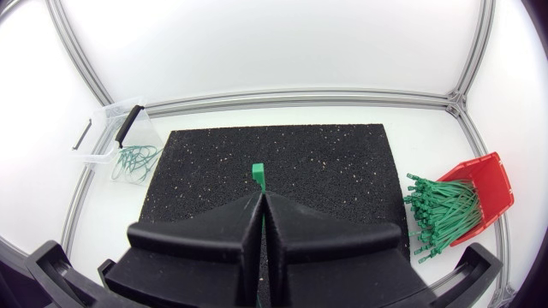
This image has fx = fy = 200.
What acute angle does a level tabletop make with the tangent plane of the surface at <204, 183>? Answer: 0°
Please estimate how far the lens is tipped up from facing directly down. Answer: 35°
